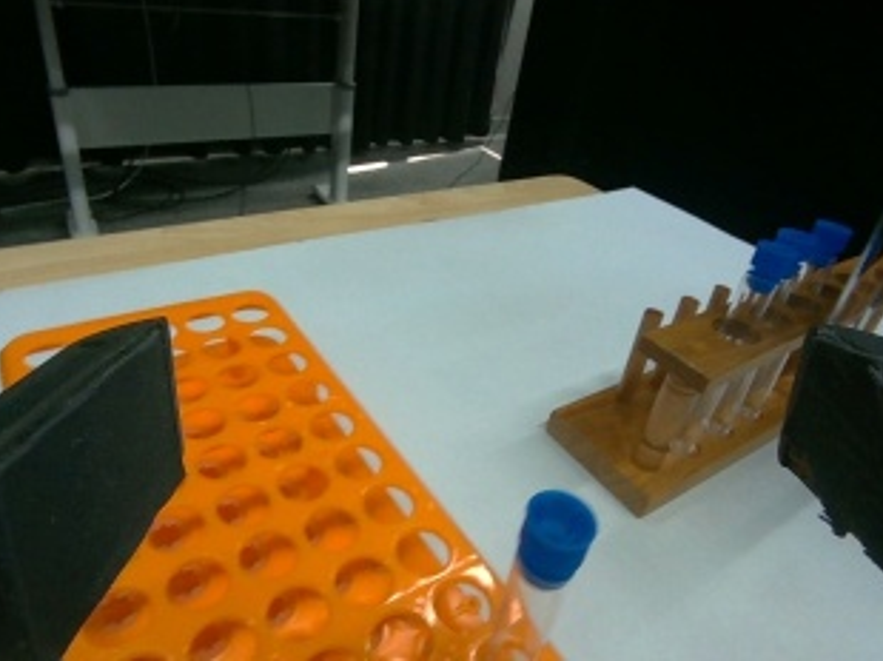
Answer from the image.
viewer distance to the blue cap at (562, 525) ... 0.14m
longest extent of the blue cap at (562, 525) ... 0.02m
